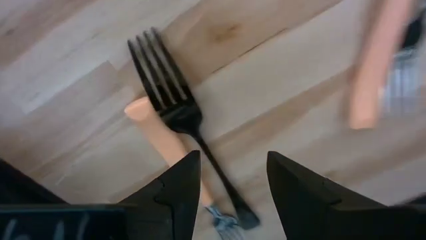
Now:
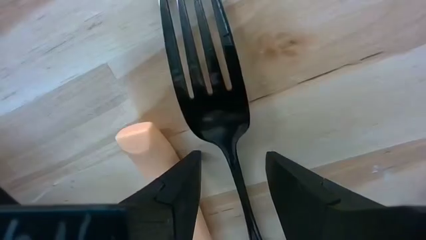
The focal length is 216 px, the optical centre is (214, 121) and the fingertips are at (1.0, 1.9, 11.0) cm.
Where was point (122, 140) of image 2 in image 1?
[130, 111]
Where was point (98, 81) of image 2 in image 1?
[102, 74]
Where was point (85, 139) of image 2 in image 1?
[96, 121]
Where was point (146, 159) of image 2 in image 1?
[147, 125]
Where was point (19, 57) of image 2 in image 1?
[41, 64]
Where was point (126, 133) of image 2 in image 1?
[131, 106]
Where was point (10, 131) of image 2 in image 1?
[35, 125]
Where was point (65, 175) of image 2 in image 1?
[83, 154]
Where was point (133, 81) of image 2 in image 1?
[128, 70]
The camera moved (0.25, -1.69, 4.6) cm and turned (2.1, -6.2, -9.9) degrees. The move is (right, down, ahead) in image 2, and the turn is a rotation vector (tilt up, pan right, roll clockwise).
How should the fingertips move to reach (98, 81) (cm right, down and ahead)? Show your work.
Match in image 1: (102, 74)
Lens distortion: small
Without the rotation = (102, 74) rotated by (-2.1, 6.2, 9.9) degrees = (139, 69)
Disparity in x = 139 - 98 = 41 px
Pixels from centre = 139 - 214 = -75 px
Depth = (focal length × move right - pixels from centre × move ahead) / disparity = (216 × 0.25 - (-75) × 4.6) / 41 = (54 - (-345)) / 41 = 399 / 41 = 9.7 cm
Right of the camera = (x - centre x) × depth / focal length = (98 - 214) × 9.7 / 216 = -5.2 cm
Down from the camera = (y - centre y) × depth / focal length = (81 - 121) × 9.7 / 216 = -1.8 cm
From the fingertips = (right, down, depth) - fingertips = (-5.2, -1.8, 9.7) - (1.0, 1.9, 11.0) = (-6.2, -3.7, -1.3) cm
Between the fingers? no
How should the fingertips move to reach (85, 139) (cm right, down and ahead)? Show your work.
Match in image 1: (96, 121)
Lens distortion: small
Without the rotation = (96, 121) rotated by (-2.1, 6.2, 9.9) degrees = (126, 111)
Disparity in x = 126 - 85 = 41 px
Pixels from centre = 126 - 214 = -88 px
Depth = (focal length × move right - pixels from centre × move ahead) / disparity = (216 × 0.25 - (-88) × 4.6) / 41 = (54 - (-404.8)) / 41 = 458.8 / 41 = 11.2 cm
Right of the camera = (x - centre x) × depth / focal length = (85 - 214) × 11.2 / 216 = -6.7 cm
Down from the camera = (y - centre y) × depth / focal length = (139 - 121) × 11.2 / 216 = 0.9 cm
From the fingertips = (right, down, depth) - fingertips = (-6.7, 0.9, 11.2) - (1.0, 1.9, 11.0) = (-7.7, -1.0, 0.2) cm
Between the fingers? no
